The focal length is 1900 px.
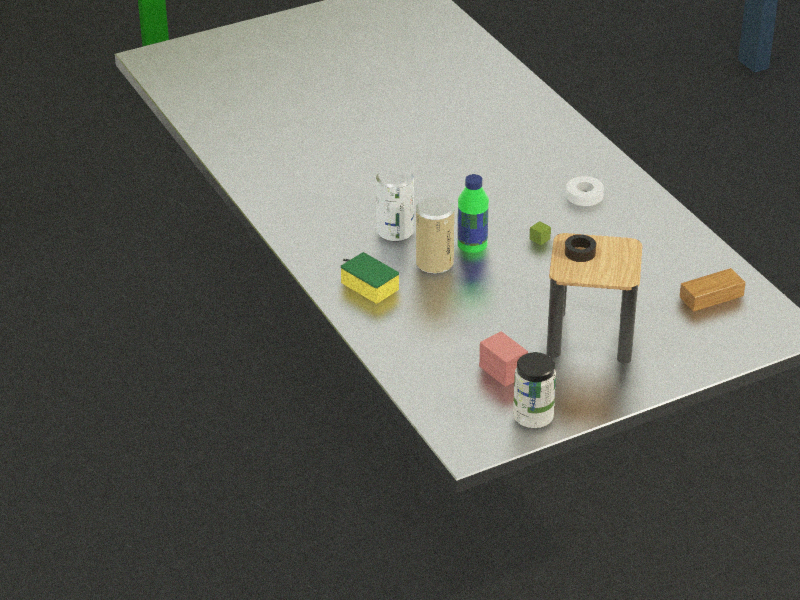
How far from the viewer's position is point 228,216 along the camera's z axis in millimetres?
4837

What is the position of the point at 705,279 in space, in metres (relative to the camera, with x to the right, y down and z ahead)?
(0.519, -0.035, 3.222)

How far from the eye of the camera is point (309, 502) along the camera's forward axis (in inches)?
157.72

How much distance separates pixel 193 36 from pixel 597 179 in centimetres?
95.9

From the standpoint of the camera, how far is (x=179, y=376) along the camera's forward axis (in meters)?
4.336

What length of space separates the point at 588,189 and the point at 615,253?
1.434ft

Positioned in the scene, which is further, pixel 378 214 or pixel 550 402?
pixel 378 214

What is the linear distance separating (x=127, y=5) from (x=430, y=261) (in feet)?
8.923

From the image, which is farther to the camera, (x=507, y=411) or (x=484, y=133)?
(x=484, y=133)

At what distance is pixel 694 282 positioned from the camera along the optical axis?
321.6 centimetres

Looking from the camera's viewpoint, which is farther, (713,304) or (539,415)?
(713,304)

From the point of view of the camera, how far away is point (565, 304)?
3.183m

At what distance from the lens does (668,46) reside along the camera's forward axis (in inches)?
216.70

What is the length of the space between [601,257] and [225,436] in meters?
1.370

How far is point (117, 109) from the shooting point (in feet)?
17.210

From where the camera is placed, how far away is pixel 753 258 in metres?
4.684

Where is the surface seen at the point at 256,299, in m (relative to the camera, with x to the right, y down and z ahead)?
(-0.345, -0.001, 4.562)

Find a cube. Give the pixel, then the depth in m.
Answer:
(540,233), 3.340 m
